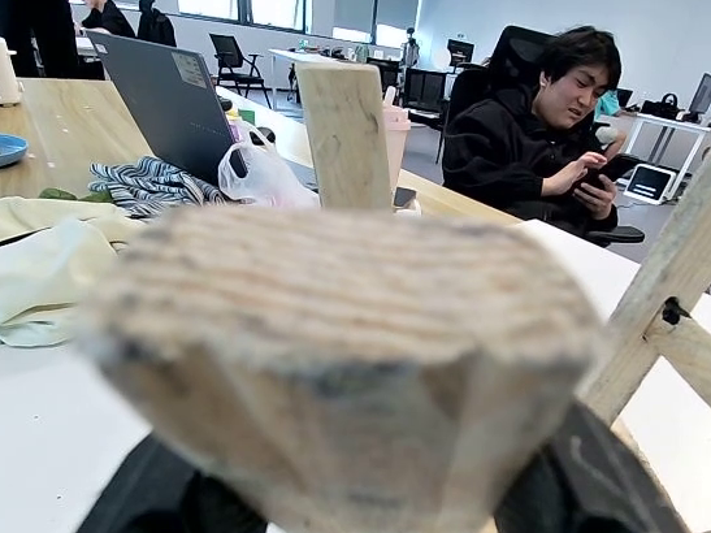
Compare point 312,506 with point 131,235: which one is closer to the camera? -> Point 312,506.
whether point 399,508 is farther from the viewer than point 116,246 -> No.
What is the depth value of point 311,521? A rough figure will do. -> Around 0.07m.
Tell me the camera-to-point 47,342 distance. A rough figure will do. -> Around 0.34m.
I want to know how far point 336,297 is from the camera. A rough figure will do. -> Around 0.05m.
